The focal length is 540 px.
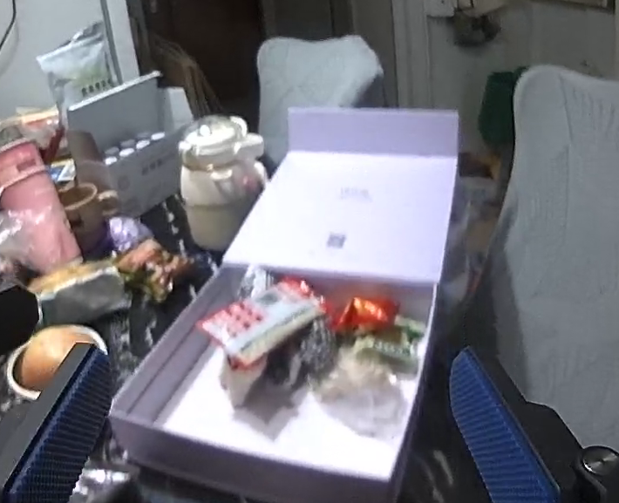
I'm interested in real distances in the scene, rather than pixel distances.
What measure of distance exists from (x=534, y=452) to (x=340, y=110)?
62.6 cm

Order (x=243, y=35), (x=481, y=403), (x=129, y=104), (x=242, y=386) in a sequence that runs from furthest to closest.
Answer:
(x=243, y=35) → (x=129, y=104) → (x=242, y=386) → (x=481, y=403)

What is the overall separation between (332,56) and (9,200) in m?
0.572

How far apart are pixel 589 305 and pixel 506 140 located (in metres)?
1.723

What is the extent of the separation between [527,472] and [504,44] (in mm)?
2419

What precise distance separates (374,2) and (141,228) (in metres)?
1.949

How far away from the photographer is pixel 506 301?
0.684m

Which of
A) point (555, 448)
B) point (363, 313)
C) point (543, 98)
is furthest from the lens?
point (543, 98)

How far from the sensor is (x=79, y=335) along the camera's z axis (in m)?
0.451

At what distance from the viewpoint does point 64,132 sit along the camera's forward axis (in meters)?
0.713

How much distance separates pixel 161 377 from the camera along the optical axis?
1.498 feet

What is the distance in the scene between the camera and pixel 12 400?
47.3 centimetres

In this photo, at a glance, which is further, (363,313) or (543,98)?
(543,98)

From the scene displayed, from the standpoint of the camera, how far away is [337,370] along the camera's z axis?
1.496 feet

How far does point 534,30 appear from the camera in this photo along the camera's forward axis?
2166 millimetres

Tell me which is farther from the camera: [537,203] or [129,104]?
[129,104]

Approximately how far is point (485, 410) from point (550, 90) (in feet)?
2.050

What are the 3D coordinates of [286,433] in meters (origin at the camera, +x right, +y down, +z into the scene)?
(-0.018, 0.151, 0.425)

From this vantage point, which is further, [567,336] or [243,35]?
[243,35]

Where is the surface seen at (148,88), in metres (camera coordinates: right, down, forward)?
(-0.273, -0.274, 0.853)

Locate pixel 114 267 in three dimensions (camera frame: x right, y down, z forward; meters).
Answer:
(-0.218, 0.020, 0.576)

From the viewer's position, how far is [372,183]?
24.59 inches

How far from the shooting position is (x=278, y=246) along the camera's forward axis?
0.563m
